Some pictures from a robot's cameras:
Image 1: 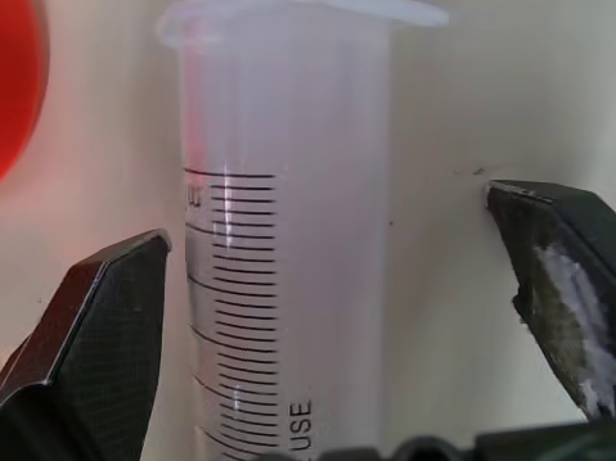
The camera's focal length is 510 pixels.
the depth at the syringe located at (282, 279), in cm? about 9 cm
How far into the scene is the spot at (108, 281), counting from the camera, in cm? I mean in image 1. about 8 cm
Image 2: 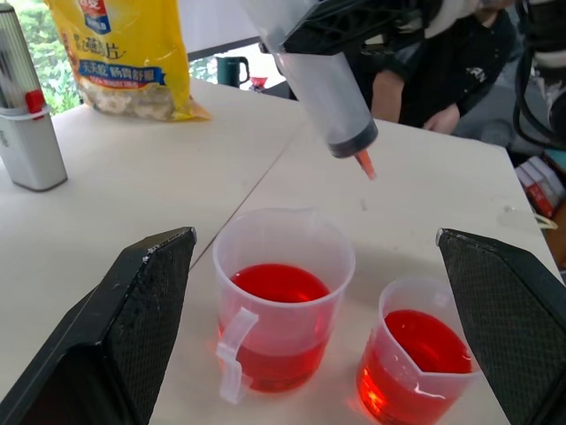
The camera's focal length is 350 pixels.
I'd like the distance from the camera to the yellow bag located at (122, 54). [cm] about 50 cm
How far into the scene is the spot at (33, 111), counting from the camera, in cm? about 36 cm
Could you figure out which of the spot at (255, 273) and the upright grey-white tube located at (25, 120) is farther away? the upright grey-white tube located at (25, 120)
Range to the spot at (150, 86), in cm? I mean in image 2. about 54 cm
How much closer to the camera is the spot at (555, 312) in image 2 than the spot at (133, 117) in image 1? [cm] 5 cm
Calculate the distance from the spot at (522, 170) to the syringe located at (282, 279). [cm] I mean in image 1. about 5 cm
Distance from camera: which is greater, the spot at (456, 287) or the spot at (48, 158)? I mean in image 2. the spot at (48, 158)
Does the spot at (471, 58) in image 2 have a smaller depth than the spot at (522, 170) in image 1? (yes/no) no
